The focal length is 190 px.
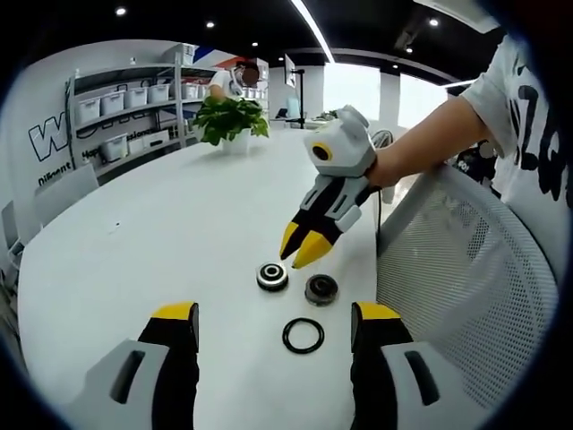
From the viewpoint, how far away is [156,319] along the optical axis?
7.3 centimetres

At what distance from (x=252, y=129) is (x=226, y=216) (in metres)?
0.632

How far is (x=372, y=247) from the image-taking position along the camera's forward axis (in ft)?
1.035

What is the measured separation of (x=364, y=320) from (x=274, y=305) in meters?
0.164

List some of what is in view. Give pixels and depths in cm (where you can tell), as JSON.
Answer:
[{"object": "bare metal wheel", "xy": [321, 288], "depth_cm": 22.4}, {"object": "loose black rubber ring", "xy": [303, 336]}]

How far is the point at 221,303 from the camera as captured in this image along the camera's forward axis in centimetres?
22.3

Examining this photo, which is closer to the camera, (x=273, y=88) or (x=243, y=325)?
(x=243, y=325)

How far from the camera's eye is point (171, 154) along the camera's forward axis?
1018 mm

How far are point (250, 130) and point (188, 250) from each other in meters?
0.723

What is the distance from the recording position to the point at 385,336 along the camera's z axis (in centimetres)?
6.5

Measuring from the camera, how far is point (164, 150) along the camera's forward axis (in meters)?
2.318

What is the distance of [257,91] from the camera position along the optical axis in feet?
11.763

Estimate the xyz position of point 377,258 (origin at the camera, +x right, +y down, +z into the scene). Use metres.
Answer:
(0.177, 0.075, 0.319)

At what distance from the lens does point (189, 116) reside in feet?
8.446

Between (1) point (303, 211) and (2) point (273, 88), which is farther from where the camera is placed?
(2) point (273, 88)

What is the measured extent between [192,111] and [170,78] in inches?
30.27

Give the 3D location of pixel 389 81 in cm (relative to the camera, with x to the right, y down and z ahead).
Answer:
(309.6, -397.3, 376.1)

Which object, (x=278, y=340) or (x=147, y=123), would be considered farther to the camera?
(x=147, y=123)
